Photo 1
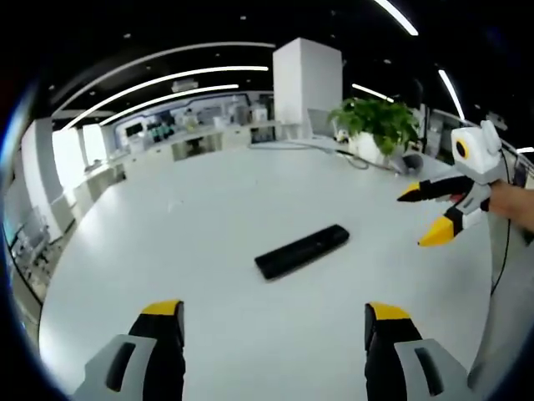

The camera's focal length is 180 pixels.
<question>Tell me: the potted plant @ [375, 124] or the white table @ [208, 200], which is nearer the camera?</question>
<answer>The white table</answer>
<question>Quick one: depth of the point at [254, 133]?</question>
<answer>361.6 cm</answer>
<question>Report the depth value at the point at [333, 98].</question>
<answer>264.1 cm</answer>
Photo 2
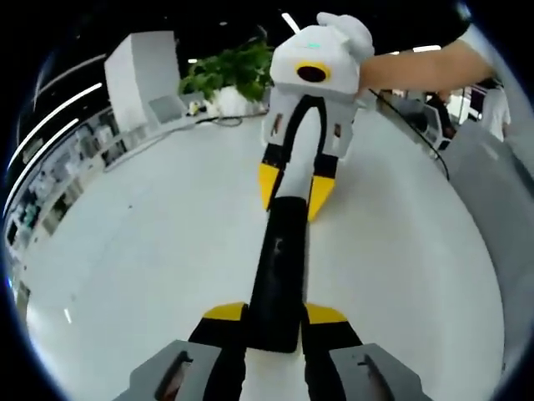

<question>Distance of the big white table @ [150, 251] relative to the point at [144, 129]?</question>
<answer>292.7 cm</answer>
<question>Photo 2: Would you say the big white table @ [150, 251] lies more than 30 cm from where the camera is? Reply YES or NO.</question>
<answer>NO</answer>
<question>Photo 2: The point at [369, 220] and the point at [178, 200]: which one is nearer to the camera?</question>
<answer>The point at [369, 220]</answer>
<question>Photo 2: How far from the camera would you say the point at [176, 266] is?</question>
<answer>15.8 cm</answer>
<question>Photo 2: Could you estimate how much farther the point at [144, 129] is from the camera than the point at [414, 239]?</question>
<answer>178.0 cm</answer>
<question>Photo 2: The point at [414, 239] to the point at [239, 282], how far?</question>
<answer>18.9 cm</answer>
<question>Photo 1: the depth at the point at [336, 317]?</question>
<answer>16.4 cm</answer>
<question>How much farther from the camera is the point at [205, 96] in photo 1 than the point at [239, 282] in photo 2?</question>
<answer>362.4 cm</answer>
